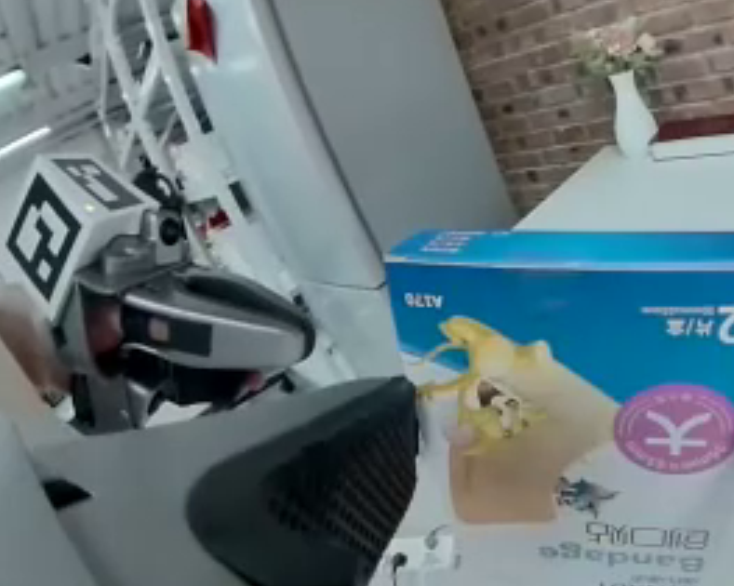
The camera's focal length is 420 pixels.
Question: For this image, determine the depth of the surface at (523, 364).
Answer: 8.5 cm.

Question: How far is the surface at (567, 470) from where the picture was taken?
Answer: 9.2 cm.

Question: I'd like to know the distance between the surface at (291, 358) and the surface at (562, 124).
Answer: 109.8 cm.

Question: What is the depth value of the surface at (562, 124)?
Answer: 106.3 cm.

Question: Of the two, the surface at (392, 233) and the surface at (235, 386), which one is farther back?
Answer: The surface at (392, 233).

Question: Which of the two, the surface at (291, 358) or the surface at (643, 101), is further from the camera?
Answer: The surface at (643, 101).

